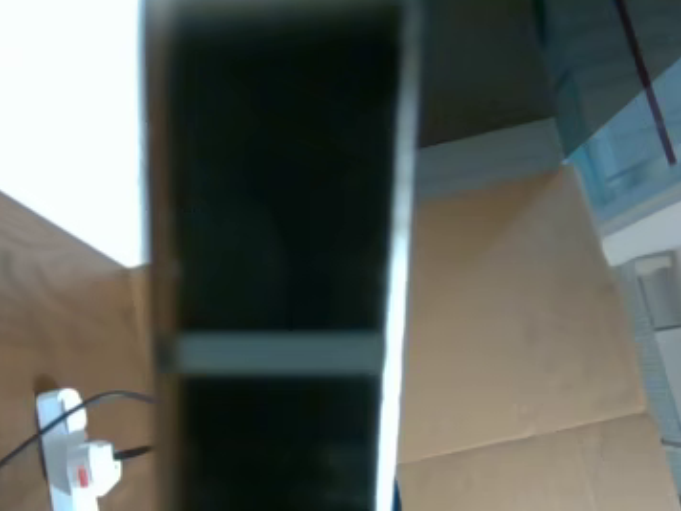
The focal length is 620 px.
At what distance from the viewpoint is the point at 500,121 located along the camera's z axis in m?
1.223

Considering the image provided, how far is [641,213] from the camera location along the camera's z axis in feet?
7.947

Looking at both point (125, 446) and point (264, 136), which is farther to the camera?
point (125, 446)

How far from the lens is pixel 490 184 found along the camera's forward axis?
3.542 ft

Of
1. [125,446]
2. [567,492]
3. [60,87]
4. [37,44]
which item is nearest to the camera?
[37,44]

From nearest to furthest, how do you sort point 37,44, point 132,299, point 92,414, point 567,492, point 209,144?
1. point 209,144
2. point 37,44
3. point 92,414
4. point 567,492
5. point 132,299

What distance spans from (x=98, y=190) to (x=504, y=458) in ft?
2.356

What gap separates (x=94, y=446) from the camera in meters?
0.565

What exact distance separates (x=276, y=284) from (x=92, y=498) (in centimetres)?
63.5

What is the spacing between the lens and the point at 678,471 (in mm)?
3171

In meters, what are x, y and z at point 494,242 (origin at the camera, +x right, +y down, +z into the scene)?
(0.248, -0.021, 1.055)

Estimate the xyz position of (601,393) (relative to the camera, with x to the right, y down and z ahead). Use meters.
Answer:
(0.403, 0.216, 1.002)

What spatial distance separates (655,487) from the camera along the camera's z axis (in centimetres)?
97.2

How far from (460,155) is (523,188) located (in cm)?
16.5

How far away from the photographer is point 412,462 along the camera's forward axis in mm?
976

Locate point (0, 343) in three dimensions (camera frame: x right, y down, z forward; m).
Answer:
(-0.311, 0.080, 0.535)

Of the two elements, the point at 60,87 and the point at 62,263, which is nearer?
the point at 60,87

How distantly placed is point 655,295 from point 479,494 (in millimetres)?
2782

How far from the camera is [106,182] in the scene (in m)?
0.672

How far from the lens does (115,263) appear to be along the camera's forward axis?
0.996 metres

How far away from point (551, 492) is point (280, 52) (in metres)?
1.054

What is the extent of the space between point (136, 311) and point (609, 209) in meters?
2.431

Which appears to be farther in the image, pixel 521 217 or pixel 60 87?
pixel 521 217
